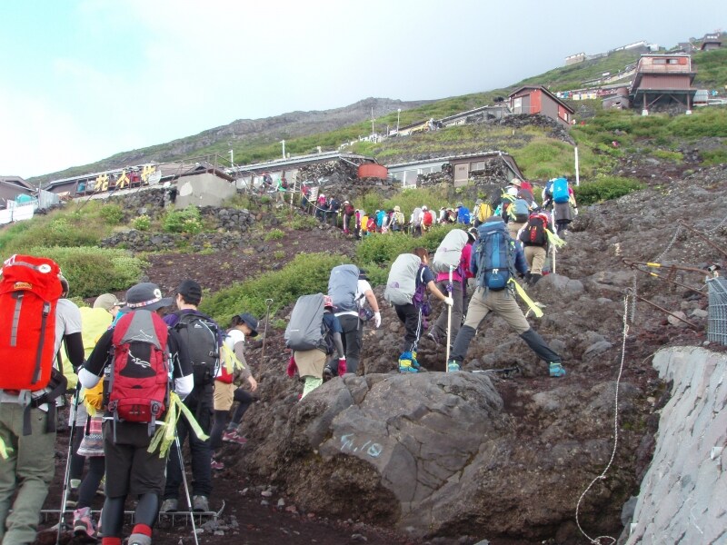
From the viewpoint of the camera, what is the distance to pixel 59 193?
45.0 metres

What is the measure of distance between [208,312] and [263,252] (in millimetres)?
7785

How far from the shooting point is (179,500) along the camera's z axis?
20.7 ft

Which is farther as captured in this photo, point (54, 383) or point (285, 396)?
point (285, 396)

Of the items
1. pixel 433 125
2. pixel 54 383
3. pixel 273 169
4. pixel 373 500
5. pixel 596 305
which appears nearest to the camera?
pixel 54 383

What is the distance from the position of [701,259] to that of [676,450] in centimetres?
786

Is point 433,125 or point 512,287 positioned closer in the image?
point 512,287

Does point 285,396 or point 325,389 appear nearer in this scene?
point 325,389

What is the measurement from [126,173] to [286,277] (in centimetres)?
2430

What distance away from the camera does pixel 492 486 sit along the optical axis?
592 cm

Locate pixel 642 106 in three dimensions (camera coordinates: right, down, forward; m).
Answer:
(27.74, -16.46, 70.81)

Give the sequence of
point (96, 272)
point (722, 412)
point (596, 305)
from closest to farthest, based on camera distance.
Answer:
point (722, 412) → point (596, 305) → point (96, 272)

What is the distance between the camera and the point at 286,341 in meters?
7.87

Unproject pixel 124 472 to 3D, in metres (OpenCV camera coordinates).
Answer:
(-1.61, 1.36, 4.83)

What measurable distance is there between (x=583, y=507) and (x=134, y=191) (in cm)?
3447

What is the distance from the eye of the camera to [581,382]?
23.9ft

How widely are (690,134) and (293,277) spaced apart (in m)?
44.6

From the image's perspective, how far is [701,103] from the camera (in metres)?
69.9

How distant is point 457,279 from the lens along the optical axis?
9430 mm

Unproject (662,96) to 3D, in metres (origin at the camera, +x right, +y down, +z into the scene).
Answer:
(29.73, -17.46, 70.81)

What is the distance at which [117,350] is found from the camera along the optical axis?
4.84 meters

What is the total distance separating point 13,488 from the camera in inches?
186

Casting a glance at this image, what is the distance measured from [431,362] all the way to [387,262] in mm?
10406
